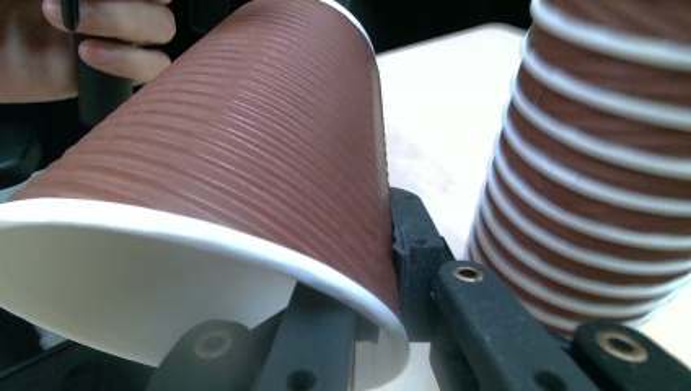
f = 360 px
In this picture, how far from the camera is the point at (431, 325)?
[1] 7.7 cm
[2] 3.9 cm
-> [1]
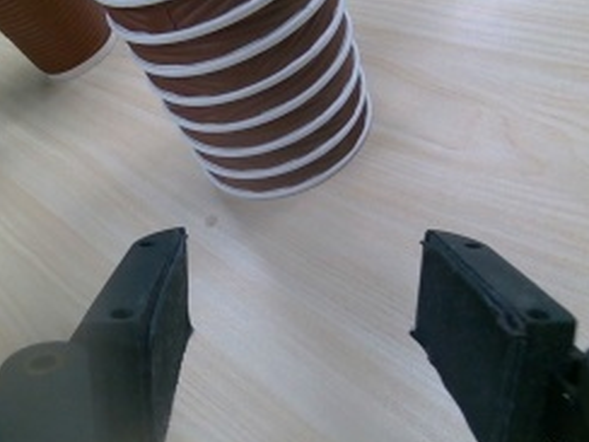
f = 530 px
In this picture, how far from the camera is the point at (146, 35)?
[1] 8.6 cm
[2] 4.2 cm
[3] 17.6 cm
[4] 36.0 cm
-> [3]
